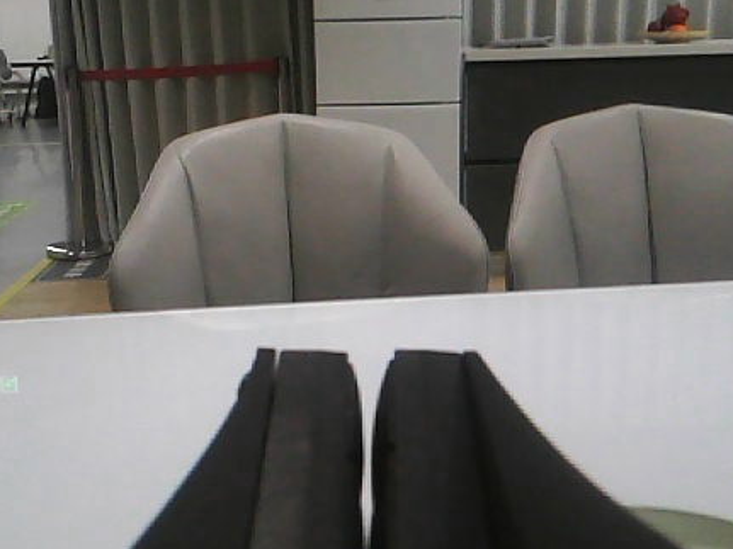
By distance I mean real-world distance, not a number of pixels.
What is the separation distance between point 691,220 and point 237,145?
65.9 centimetres

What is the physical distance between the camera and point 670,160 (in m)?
1.218

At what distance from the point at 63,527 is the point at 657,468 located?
0.371 m

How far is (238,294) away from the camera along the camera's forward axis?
3.721 ft

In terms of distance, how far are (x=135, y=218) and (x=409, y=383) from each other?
1.000 meters

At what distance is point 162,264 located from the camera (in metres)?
1.047

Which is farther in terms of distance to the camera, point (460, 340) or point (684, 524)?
point (460, 340)

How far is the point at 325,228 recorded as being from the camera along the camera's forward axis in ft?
3.806

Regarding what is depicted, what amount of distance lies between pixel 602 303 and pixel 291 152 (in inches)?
19.72

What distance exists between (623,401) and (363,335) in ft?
0.827

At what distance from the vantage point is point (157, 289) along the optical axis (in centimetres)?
103.6

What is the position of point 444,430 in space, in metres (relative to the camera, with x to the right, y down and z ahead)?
(0.009, 0.018, 0.098)

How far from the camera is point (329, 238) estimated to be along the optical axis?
116.0cm

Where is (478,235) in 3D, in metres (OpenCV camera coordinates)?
(0.147, -0.051, 1.091)

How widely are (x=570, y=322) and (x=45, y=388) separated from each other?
0.481 m

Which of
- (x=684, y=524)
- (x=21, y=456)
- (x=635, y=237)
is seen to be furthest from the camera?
(x=635, y=237)

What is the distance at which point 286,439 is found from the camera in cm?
9.3

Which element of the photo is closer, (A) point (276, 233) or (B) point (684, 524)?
(B) point (684, 524)

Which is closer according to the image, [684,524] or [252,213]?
[684,524]

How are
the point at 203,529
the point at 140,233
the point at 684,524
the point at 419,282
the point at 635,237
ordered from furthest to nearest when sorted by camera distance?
the point at 635,237 → the point at 419,282 → the point at 140,233 → the point at 684,524 → the point at 203,529

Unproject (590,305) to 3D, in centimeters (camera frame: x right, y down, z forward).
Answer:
(23.2, 3.1, 86.7)

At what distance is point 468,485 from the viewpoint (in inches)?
3.54

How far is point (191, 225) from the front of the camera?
43.12 inches
